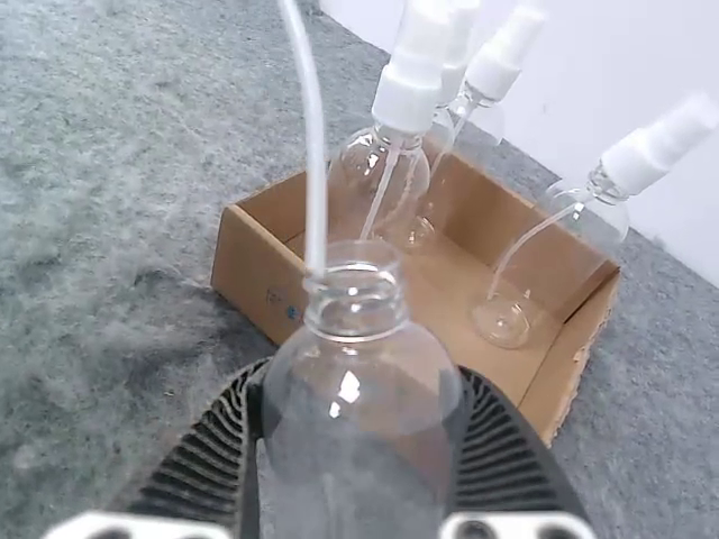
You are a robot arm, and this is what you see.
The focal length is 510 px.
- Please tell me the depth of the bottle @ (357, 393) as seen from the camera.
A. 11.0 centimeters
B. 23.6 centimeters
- A
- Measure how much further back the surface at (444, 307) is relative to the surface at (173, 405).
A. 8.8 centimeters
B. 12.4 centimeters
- A
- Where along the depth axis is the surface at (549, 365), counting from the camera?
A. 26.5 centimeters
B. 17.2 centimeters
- A
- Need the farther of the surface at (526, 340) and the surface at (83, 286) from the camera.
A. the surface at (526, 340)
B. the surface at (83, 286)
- A
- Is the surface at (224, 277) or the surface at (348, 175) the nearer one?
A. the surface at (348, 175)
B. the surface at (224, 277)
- A
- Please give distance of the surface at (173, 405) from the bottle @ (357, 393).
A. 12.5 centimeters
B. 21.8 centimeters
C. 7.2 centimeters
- A
